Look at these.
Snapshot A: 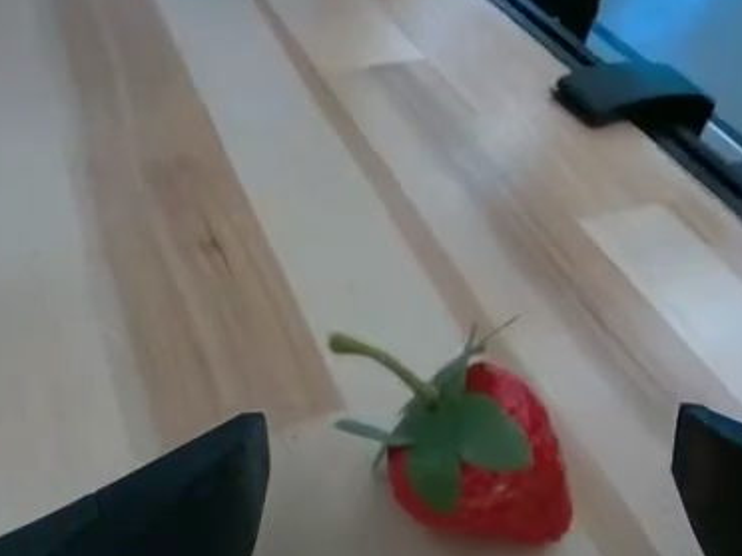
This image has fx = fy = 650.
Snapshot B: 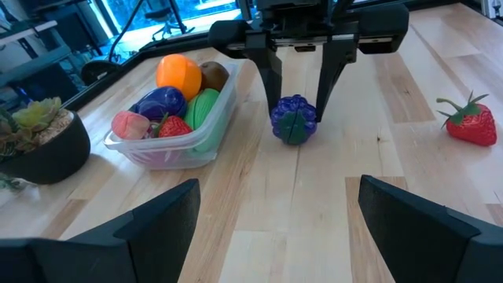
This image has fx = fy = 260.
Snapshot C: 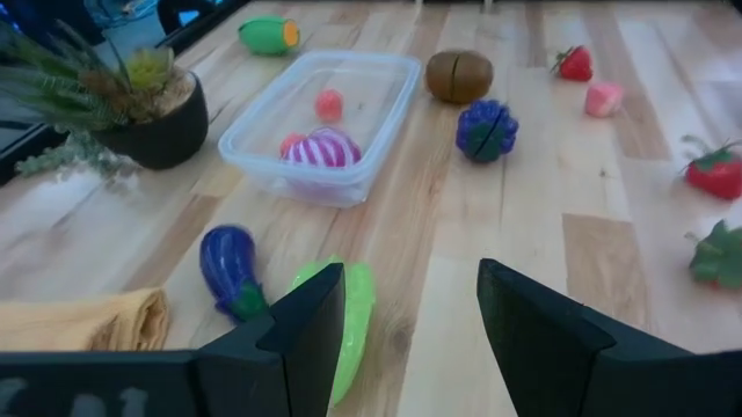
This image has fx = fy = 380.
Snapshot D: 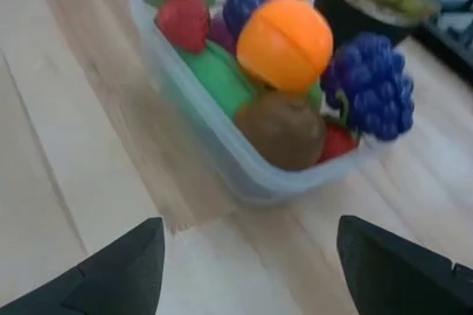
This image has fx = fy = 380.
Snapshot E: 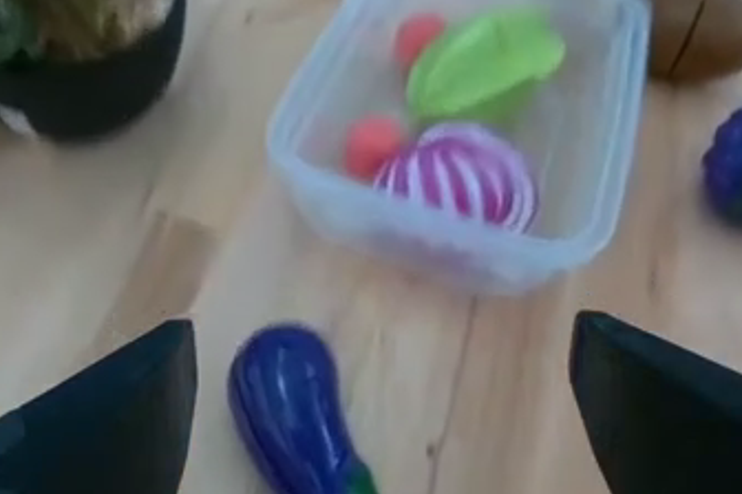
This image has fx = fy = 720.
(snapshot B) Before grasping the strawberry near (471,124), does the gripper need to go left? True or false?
False
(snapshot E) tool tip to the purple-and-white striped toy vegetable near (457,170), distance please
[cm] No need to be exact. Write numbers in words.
Sixteen centimetres
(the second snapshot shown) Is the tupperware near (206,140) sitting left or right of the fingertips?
Left
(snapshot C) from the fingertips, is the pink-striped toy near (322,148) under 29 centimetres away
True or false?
True
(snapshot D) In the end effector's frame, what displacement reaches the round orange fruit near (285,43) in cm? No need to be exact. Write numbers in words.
Right three centimetres, up five centimetres and forward twelve centimetres
